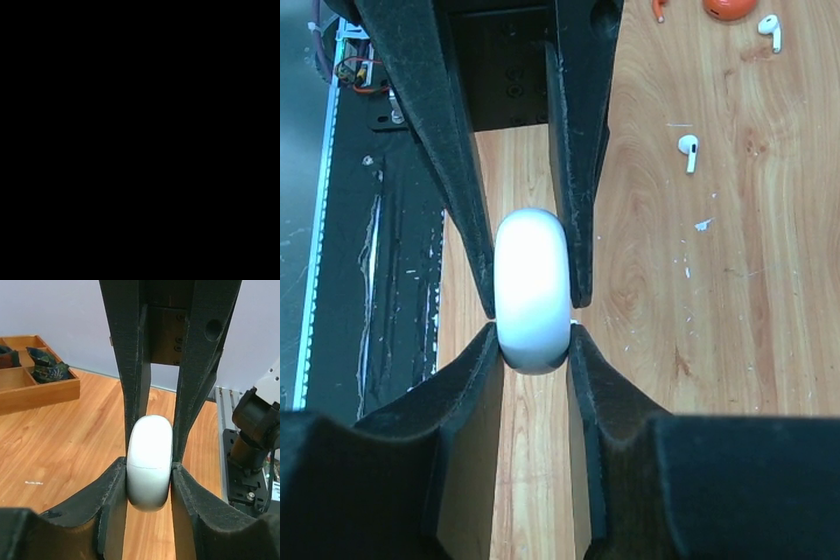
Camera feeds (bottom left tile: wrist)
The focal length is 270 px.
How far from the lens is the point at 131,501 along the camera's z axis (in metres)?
0.12

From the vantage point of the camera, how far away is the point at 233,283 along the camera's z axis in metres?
0.12

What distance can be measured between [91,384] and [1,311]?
0.36 meters

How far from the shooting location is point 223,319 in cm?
12.6

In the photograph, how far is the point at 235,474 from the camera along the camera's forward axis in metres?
0.48

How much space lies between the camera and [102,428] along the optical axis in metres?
0.54

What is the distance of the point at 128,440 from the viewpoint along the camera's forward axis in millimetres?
157

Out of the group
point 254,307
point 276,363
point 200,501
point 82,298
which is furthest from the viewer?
point 82,298

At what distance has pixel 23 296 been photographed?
743mm

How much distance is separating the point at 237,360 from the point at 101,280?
0.67 m

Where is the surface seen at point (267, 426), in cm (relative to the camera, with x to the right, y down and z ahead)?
(19.7, 1.1, 41.2)

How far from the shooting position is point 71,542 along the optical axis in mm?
48

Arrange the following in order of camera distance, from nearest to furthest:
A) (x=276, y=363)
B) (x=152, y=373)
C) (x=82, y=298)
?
(x=276, y=363) < (x=82, y=298) < (x=152, y=373)

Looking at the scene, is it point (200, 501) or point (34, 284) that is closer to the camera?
point (200, 501)

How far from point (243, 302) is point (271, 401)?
349mm

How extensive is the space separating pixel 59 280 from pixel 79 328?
122 millimetres

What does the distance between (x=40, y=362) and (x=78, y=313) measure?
244mm

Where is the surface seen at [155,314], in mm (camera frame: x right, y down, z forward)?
(9, -61, 160)

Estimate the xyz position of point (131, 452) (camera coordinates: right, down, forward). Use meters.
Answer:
(-0.004, 0.015, 0.123)

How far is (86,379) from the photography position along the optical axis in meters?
0.69

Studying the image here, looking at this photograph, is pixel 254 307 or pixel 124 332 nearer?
pixel 124 332

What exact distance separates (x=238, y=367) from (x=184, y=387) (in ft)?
2.15
